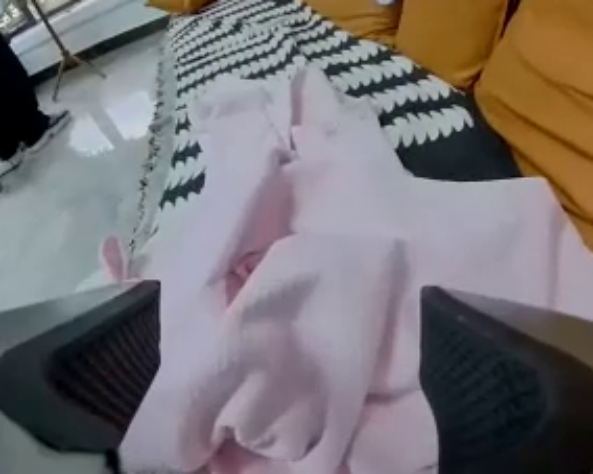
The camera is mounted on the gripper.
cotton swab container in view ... no
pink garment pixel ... (324, 303)
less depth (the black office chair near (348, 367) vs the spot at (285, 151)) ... not found
